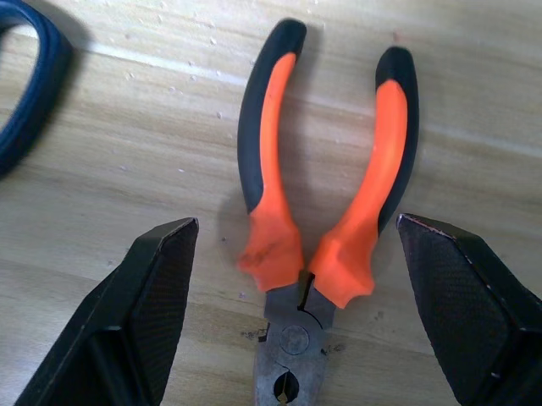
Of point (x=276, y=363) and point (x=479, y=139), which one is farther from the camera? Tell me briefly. Point (x=479, y=139) is the more distant one.
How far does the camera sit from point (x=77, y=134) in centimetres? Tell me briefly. It's roughly 11.9cm from the lens.
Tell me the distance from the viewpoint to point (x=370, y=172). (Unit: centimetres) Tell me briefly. 11.0cm.
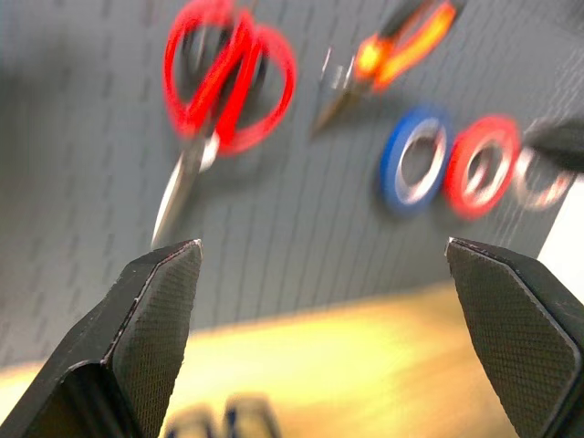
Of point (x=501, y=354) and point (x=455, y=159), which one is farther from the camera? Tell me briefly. Point (x=455, y=159) is the more distant one.
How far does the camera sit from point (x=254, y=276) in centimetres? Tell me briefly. It's roughly 39.5cm from the lens.
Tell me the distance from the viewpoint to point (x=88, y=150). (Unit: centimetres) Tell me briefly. 27.0cm.
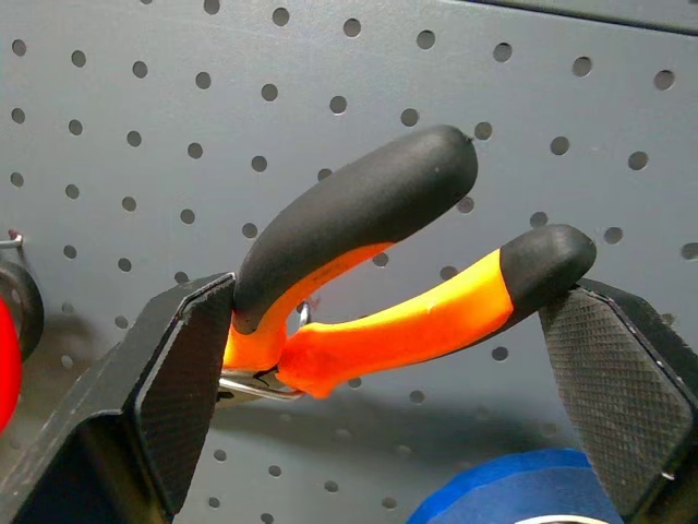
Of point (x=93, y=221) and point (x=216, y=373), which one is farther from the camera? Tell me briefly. Point (x=93, y=221) is the more distant one.
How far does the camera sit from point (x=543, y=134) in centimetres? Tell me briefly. It's roughly 14.6cm from the lens.
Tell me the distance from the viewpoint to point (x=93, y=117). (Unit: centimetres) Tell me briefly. 16.5cm.
